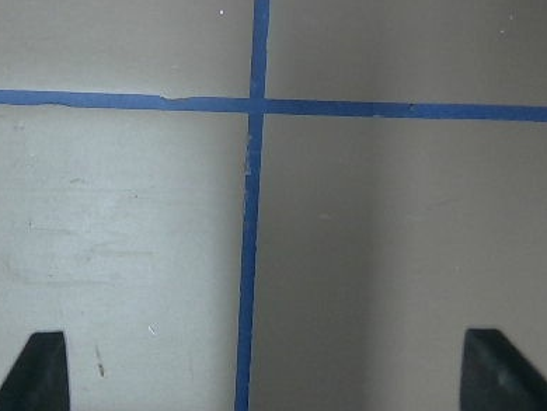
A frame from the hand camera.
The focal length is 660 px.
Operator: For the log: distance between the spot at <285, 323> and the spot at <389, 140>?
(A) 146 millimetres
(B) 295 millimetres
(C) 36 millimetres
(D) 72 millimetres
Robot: A
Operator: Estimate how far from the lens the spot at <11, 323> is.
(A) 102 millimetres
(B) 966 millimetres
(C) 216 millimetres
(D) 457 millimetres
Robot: D
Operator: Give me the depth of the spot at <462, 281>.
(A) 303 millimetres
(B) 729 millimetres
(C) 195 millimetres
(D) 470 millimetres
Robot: D
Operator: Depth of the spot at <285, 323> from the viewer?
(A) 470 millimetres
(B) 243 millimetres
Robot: A
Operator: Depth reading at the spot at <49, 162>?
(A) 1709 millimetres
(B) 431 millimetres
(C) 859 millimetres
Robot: B
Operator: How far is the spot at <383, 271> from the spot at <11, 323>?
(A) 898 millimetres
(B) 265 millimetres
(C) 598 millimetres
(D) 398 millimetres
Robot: B
